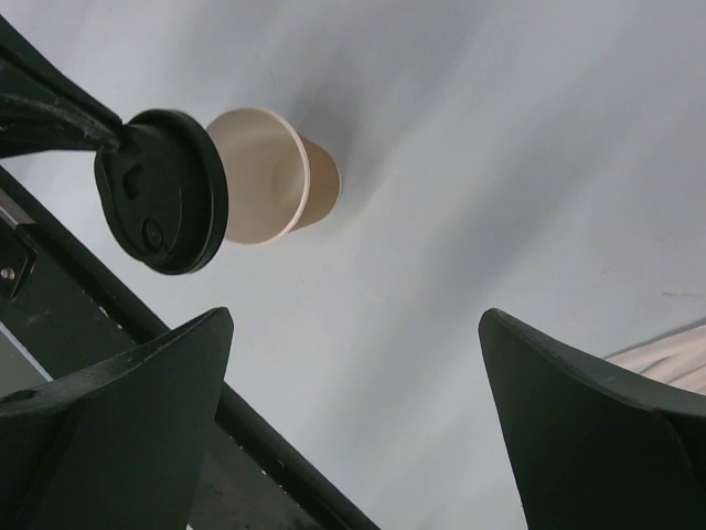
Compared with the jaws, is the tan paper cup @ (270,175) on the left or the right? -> Left.
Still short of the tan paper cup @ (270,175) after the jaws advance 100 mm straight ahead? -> Yes.
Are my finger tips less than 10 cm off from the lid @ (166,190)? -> No.
